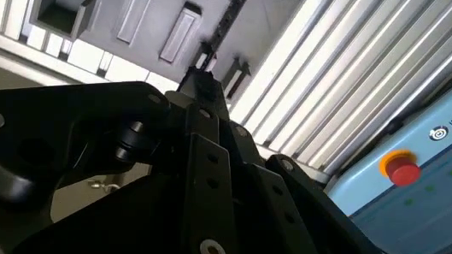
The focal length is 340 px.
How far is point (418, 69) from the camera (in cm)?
33.2
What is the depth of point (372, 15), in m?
0.305
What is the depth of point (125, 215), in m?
0.073
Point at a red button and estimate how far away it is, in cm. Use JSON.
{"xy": [402, 170], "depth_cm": 33.5}
